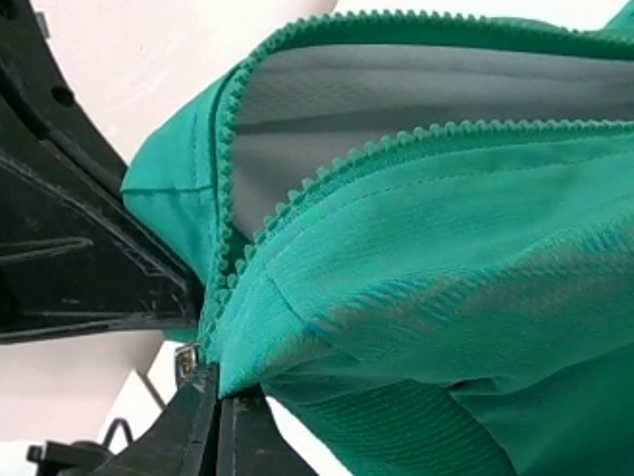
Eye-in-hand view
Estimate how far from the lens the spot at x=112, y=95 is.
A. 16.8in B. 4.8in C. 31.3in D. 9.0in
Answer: C
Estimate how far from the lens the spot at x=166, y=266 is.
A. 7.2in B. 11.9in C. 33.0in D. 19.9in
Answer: A
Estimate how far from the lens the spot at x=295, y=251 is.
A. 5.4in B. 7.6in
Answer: A
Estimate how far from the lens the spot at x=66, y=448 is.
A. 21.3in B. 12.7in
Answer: A
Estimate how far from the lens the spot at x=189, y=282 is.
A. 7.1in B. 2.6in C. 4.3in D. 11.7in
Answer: A
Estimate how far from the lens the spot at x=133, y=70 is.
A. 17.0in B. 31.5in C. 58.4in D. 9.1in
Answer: B
